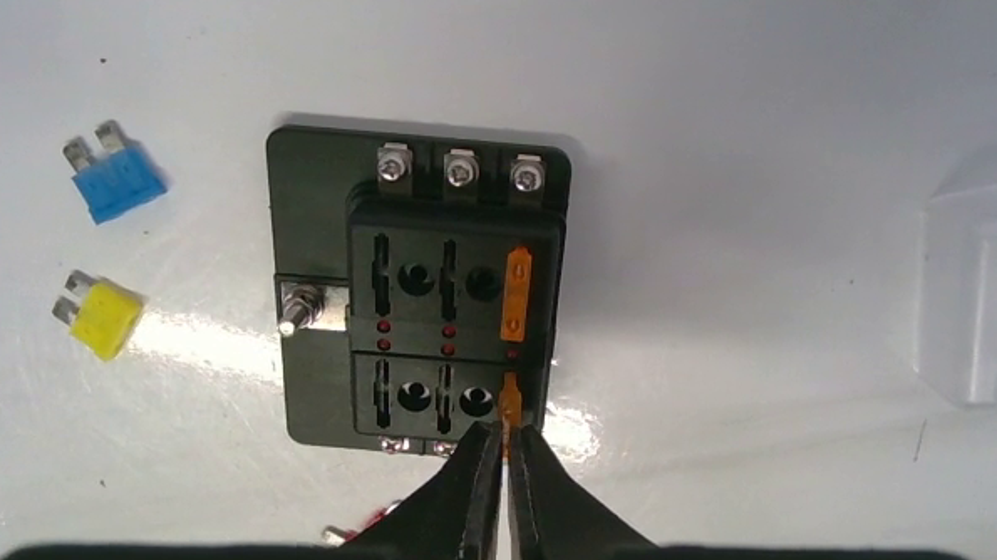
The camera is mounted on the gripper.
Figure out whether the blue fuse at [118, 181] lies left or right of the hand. left
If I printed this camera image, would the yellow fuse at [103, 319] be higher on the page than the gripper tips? yes
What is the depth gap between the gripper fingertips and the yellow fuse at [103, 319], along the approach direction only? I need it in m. approx. 0.036 m
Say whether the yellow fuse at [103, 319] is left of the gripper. yes
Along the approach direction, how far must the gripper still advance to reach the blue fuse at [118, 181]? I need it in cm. approx. 5.1 cm
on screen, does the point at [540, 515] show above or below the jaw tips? below
